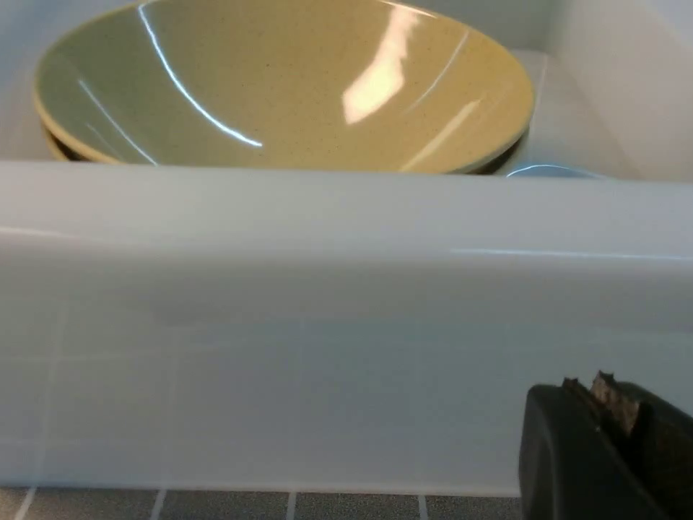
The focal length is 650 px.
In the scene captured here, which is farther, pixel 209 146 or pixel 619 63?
pixel 619 63

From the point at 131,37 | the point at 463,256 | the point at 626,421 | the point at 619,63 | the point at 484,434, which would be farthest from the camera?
the point at 619,63

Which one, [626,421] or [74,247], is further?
[74,247]

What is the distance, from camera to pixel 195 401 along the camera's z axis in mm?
187

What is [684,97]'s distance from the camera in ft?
1.267

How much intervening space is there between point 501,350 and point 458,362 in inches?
0.47

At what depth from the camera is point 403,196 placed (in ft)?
0.483

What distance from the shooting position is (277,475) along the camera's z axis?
0.733ft

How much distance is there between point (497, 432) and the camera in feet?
0.645

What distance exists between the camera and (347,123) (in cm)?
38.5

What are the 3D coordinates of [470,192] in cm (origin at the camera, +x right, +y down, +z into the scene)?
(2.8, -1.5, 14.8)

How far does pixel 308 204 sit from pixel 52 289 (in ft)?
0.199

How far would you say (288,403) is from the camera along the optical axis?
0.613 ft

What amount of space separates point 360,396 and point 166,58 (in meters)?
0.257

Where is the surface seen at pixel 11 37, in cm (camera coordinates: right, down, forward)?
(-15.1, -10.0, 29.4)

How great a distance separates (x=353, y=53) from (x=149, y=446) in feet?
0.864

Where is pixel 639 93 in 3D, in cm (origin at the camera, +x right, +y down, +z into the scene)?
(19.3, -11.0, 43.6)

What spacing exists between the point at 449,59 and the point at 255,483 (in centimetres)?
24.4

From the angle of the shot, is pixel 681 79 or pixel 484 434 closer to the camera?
pixel 484 434

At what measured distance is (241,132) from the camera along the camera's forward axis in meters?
0.378

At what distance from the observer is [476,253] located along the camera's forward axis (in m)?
0.138

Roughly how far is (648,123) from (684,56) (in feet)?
0.153

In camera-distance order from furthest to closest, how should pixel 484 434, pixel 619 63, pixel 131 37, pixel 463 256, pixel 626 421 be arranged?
1. pixel 619 63
2. pixel 131 37
3. pixel 484 434
4. pixel 463 256
5. pixel 626 421
